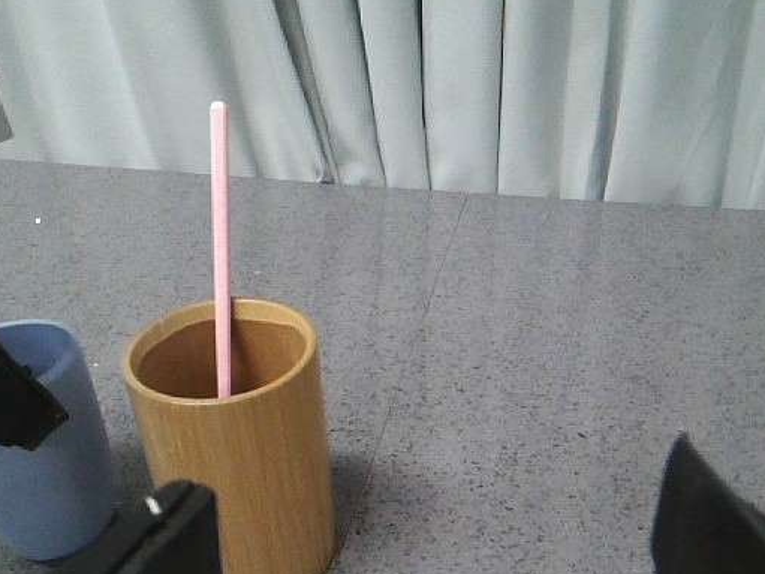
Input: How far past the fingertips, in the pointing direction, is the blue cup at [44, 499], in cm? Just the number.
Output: 20.4
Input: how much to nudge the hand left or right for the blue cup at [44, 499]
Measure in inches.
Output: 7.2 left
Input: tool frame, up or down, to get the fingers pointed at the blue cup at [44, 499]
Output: down
